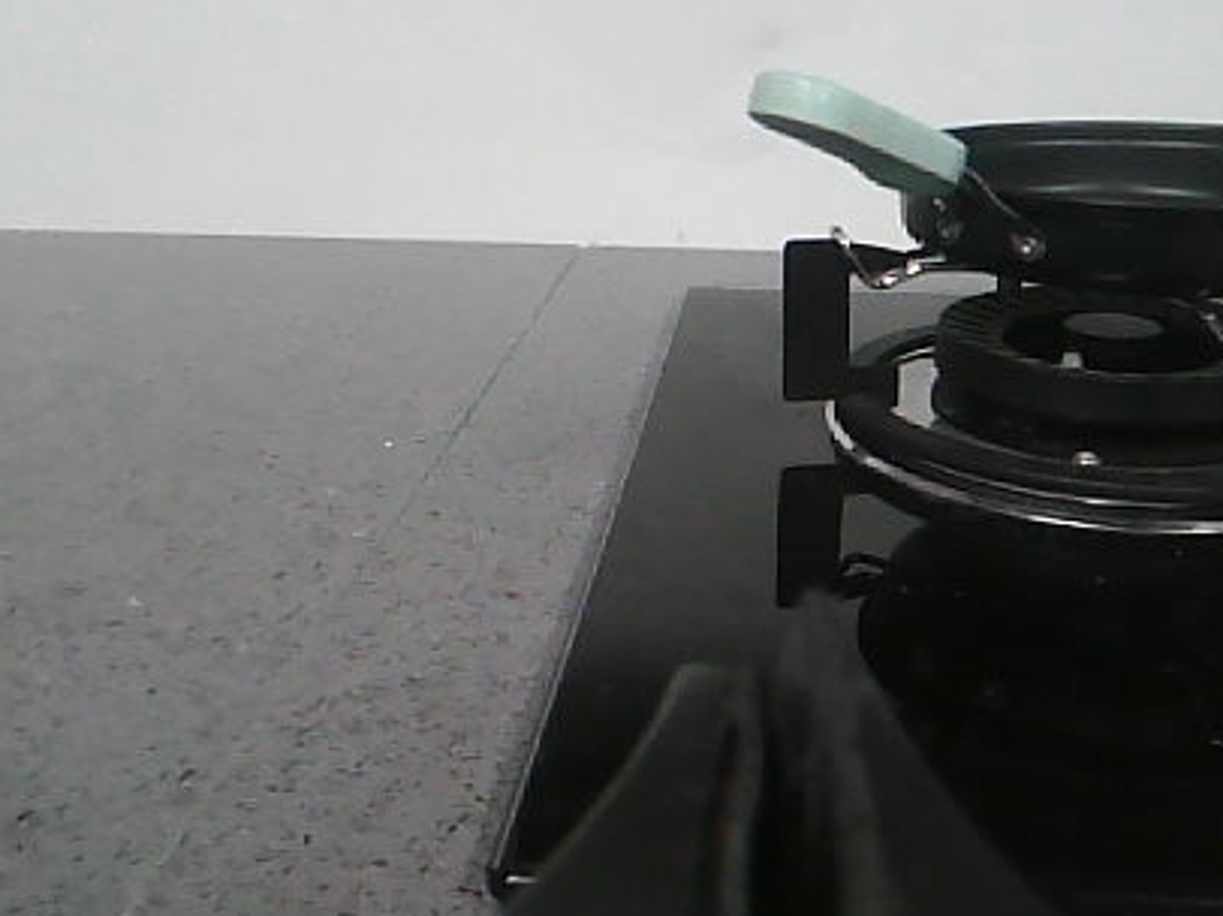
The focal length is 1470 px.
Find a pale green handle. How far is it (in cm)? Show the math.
Position in the image: (902, 155)
Opposite edges: (755, 87), (958, 179)
Apparent size = sqrt((958 - 755)^2 + (179 - 87)^2) = 223 px
True size ≈ 5.7 cm
Depth = focal length * true size / apparent size = 1470 * 5.7 / 223 = 37.6 cm
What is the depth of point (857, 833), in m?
0.09
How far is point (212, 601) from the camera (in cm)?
36.2
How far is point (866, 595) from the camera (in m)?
0.36
